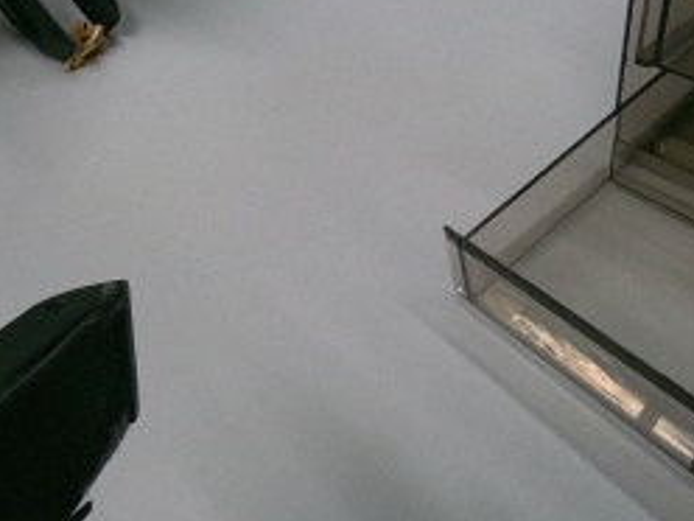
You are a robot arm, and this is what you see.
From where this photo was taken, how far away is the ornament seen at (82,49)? 34.2 centimeters
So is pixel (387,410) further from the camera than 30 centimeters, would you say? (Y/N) N
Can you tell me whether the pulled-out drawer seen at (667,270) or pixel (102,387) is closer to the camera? pixel (102,387)
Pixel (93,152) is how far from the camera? 28.5 centimeters
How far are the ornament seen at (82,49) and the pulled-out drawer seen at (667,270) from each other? 31.8 centimeters
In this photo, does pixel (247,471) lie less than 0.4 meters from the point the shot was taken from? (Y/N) Y
